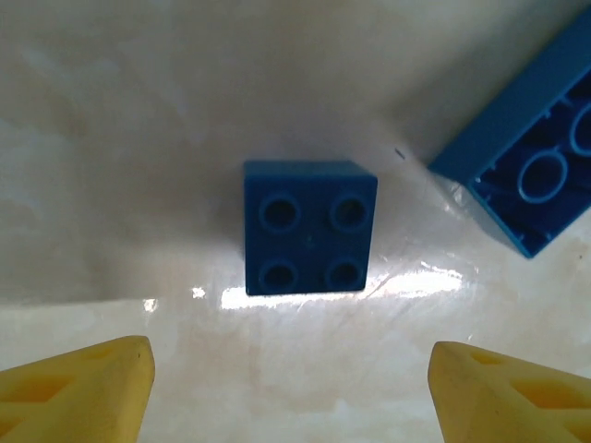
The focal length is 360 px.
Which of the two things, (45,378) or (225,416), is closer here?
(45,378)

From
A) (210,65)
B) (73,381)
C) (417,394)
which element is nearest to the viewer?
(73,381)

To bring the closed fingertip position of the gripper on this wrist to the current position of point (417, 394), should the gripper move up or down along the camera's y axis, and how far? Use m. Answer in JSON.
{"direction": "down", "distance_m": 0.031}

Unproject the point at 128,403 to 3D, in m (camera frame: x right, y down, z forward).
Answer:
(-0.036, 0.040, 0.081)

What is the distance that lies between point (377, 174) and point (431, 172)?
1.5 centimetres

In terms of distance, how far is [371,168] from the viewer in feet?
0.340

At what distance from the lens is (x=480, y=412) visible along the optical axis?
0.232ft

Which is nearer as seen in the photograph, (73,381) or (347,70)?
(73,381)

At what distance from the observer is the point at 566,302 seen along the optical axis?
13.2cm

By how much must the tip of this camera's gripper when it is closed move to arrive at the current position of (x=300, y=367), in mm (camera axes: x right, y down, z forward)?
(3, 15, 32)

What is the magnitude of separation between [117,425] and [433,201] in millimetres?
100

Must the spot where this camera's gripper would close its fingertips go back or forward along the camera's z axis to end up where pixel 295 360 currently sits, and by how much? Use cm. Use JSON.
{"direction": "forward", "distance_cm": 3.1}

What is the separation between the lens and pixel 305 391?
0.427ft

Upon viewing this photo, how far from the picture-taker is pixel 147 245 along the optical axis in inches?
4.04

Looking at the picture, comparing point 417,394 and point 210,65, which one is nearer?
point 210,65

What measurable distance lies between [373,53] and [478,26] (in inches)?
1.14

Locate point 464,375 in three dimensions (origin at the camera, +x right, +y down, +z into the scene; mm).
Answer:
(38, 32, 77)

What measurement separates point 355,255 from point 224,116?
48mm

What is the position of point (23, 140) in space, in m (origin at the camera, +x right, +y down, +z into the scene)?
(-0.066, -0.021, 0.089)

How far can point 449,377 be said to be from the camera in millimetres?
84

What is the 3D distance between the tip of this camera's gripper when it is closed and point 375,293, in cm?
3.9

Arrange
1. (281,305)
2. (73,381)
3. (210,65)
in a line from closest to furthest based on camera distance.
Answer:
(73,381)
(210,65)
(281,305)

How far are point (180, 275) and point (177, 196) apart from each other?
2.4cm

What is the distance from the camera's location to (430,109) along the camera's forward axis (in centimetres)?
10.0

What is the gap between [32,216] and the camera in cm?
9.6

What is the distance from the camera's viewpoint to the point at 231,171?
0.098m

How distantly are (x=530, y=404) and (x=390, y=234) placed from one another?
0.059m
